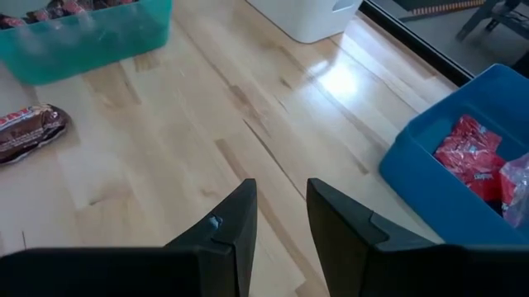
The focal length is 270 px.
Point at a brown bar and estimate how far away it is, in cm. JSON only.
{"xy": [30, 131], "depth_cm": 22.0}
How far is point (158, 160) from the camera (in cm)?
25.4
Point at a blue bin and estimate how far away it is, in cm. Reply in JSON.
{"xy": [463, 190], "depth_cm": 22.1}
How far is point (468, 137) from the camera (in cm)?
34.5
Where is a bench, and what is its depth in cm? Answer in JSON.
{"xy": [207, 141], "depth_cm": 27.7}
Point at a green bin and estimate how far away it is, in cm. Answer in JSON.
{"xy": [83, 37], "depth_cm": 26.5}
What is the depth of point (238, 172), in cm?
26.4
